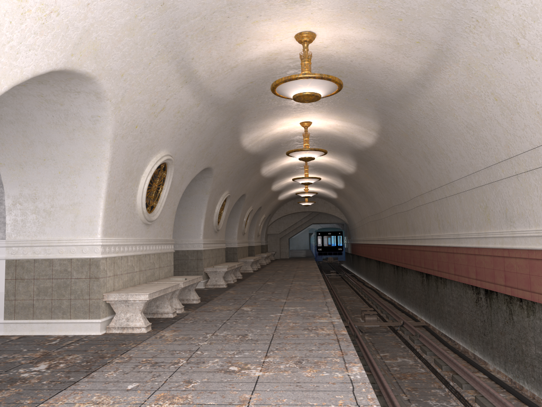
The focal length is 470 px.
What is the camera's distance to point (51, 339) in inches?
224

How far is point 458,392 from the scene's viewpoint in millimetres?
6748

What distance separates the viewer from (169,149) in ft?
25.6

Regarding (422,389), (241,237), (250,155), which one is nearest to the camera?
(422,389)

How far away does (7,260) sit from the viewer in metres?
6.16

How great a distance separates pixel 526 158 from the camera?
19.3ft

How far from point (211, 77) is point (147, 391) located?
15.5ft

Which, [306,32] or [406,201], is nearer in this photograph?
[306,32]

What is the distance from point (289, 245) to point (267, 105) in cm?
2515

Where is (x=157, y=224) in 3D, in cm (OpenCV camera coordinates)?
(-202, 38, 836)

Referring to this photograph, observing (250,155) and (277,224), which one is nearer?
(250,155)

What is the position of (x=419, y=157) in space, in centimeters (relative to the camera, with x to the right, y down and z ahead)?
(310, -96, 977)

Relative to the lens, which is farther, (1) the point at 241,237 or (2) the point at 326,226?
(2) the point at 326,226

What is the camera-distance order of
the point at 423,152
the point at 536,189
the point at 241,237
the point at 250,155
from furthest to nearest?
the point at 241,237 > the point at 250,155 > the point at 423,152 > the point at 536,189

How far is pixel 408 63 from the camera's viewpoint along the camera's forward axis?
672 centimetres

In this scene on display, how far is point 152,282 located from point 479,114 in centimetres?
560

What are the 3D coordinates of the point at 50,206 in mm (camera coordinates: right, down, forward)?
(-2897, 38, 6153)

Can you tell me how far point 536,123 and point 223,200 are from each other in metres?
9.13

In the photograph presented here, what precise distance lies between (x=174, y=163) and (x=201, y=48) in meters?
2.80

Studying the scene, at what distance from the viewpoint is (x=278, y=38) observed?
6585 millimetres

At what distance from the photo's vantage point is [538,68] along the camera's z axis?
15.7 ft

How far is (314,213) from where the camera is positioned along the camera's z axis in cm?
3205

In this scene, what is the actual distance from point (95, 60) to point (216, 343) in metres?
3.28
